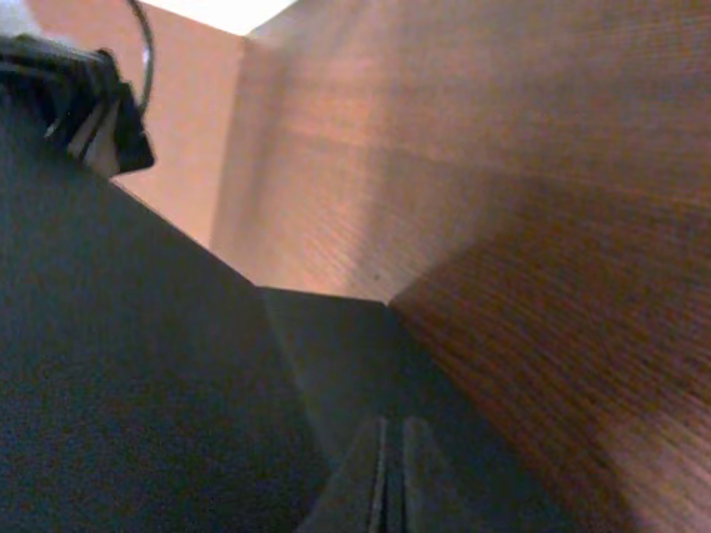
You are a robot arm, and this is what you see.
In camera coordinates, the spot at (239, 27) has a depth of 80.9 centimetres.
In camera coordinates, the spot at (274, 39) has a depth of 61.0 centimetres.
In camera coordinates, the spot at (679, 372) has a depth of 13.2 centimetres.
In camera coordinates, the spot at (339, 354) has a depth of 22.1 centimetres.
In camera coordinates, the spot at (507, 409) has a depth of 19.2 centimetres.
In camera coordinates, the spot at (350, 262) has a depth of 34.3 centimetres.
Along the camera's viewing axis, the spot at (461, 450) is 18.2 centimetres out.
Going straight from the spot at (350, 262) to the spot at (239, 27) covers 63.8 centimetres.
